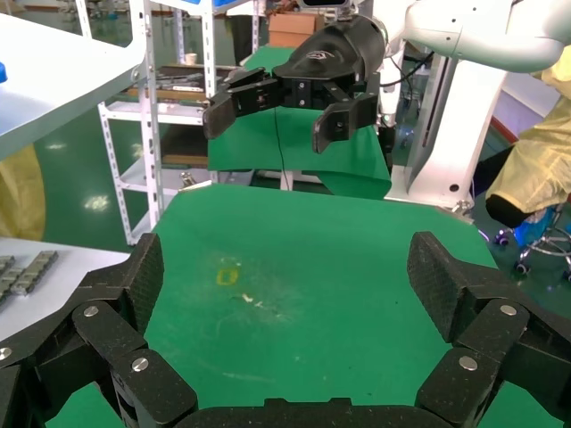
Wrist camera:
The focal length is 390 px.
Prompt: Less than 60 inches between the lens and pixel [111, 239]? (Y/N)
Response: N

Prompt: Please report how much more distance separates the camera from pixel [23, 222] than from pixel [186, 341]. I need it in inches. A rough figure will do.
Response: Roughly 11 inches farther from the camera.

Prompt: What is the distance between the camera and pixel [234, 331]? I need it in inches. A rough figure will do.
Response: Close to 21 inches.

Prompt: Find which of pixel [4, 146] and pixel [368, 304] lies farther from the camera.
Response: Pixel [368, 304], it's more distant.

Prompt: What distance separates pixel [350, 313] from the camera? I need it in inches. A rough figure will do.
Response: 23 inches, roughly.

